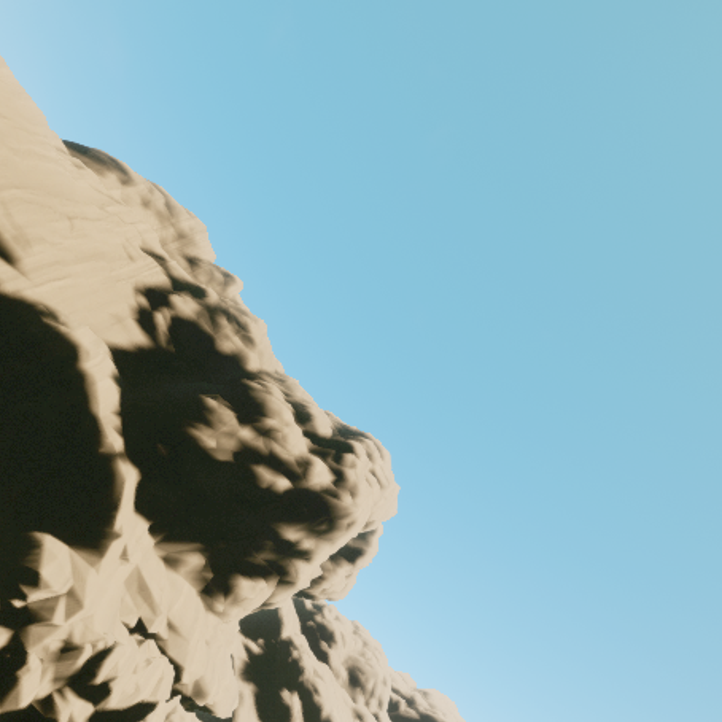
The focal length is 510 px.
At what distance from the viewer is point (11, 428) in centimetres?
1894

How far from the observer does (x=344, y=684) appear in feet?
156

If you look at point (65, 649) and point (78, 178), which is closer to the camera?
point (65, 649)

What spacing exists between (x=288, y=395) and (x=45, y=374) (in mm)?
14980

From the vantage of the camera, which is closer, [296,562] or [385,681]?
[296,562]

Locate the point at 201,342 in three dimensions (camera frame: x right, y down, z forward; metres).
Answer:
(-10.23, -0.99, 31.83)

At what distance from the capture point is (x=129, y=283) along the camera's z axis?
29.7 m

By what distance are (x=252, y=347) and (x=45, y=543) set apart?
19420mm

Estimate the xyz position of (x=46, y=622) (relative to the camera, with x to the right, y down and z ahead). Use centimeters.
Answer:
(-987, 818, 1456)

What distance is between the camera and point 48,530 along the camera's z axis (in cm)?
1729

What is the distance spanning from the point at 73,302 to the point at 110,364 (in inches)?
181

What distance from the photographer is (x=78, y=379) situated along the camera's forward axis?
2056cm

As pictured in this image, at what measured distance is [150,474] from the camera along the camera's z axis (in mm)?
21416

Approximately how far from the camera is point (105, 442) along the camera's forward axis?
20.3 m

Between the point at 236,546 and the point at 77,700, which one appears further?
the point at 236,546

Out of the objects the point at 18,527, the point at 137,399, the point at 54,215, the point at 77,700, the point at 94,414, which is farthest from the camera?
the point at 54,215

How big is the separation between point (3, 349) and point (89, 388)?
3547 millimetres

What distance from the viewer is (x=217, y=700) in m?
20.2

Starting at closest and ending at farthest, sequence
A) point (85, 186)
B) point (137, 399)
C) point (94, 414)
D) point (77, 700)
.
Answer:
point (77, 700) → point (94, 414) → point (137, 399) → point (85, 186)

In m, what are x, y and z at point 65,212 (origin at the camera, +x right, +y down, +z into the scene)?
(-15.24, -7.45, 26.28)

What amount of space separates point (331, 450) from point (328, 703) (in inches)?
989

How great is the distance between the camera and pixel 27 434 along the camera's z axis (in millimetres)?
19333

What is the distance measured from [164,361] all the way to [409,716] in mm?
56587
